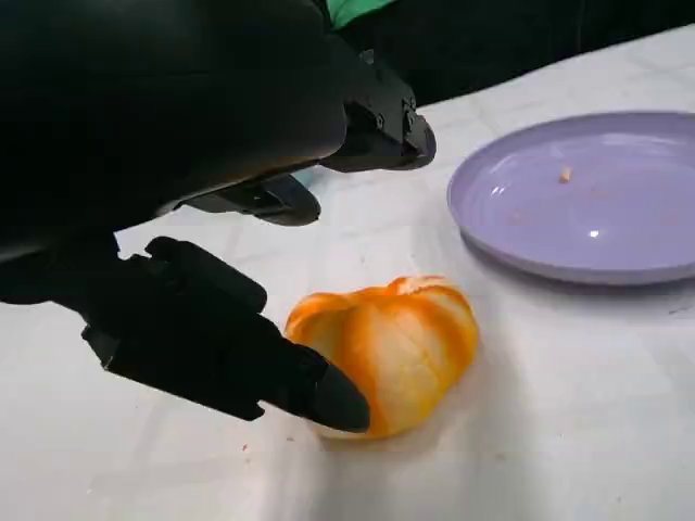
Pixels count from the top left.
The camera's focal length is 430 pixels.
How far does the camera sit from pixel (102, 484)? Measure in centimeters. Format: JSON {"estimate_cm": 22.6}
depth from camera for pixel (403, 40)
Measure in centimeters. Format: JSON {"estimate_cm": 79.0}
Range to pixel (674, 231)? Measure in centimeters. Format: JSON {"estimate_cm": 25.0}
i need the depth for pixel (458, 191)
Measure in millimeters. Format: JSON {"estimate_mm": 317}
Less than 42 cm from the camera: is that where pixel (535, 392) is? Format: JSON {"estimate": true}
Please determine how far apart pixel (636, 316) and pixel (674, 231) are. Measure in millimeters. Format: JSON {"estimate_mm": 73}
